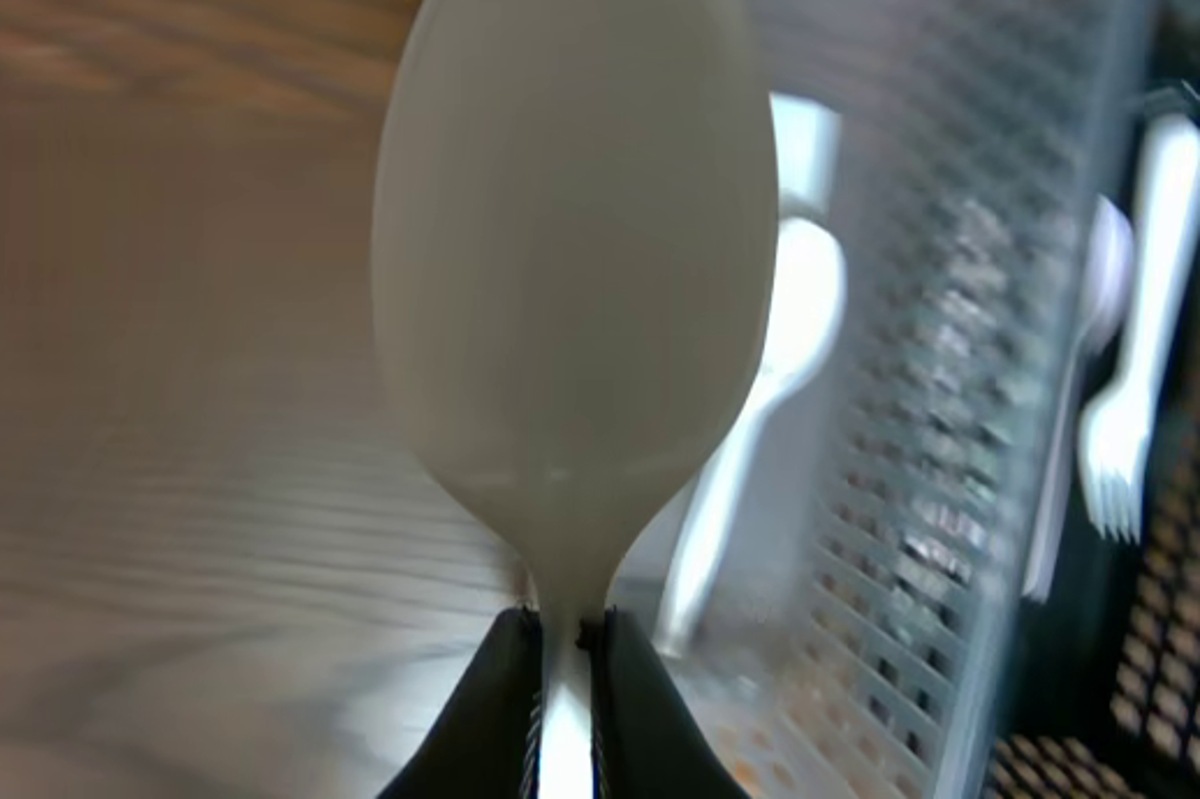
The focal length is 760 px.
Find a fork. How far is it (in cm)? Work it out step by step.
Pixel: (1177, 163)
Endpoints: (1099, 532), (1183, 116)
Size in the image = sqrt((1183 - 1099)**2 + (532 - 116)**2) = 424 px
Actual size ~ 16.2 cm
Distance = focal length * actual size / size in the image = 760 * 16.2 / 424 = 29.0 cm
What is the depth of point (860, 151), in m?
0.281
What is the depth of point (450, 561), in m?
0.277
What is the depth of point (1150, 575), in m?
0.290
